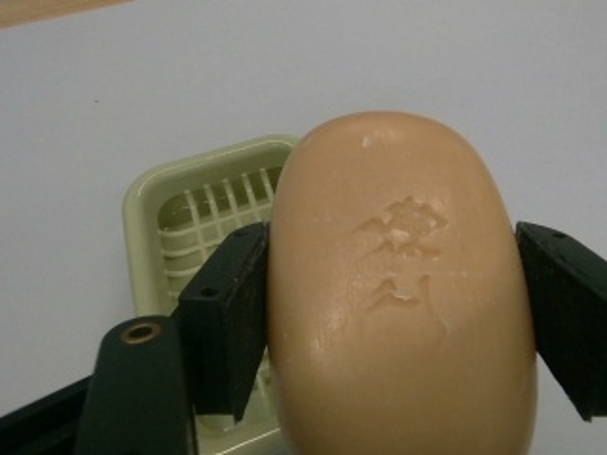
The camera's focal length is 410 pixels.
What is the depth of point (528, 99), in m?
0.246
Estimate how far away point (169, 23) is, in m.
0.273
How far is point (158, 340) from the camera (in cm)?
6.3
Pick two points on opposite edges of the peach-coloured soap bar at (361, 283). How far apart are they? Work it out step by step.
True size ≈ 5.1 cm
Opposite edges: (268, 283), (522, 283)
Size in the image = 522 - 268 = 254 px
